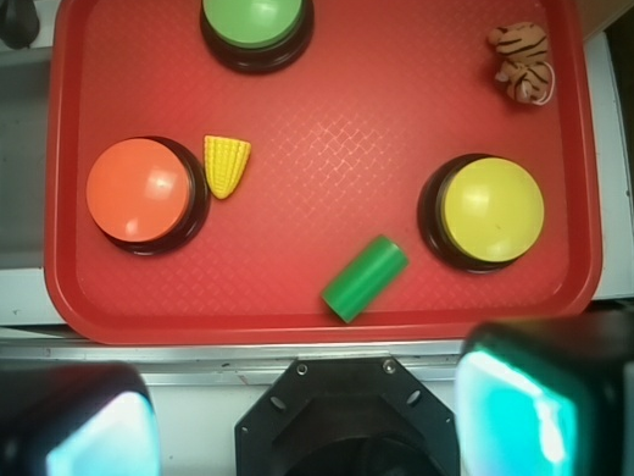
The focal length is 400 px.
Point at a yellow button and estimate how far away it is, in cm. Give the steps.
Location: (493, 200)
Edges: (492, 158), (492, 261)
Size in the image = 261 - 158 = 103 px
Actual size ≈ 6.9 cm
Depth = focal length * actual size / size in the image = 400 * 6.9 / 103 = 26.8 cm
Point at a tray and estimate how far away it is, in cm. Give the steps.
Location: (390, 95)
Edges: (49, 147), (592, 139)
Size in the image = sqrt((592 - 49)^2 + (147 - 139)^2) = 543 px
Actual size ≈ 40.2 cm
Depth = focal length * actual size / size in the image = 400 * 40.2 / 543 = 29.6 cm
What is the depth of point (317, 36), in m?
0.308
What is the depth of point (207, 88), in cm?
30.4
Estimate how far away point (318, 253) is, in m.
0.297
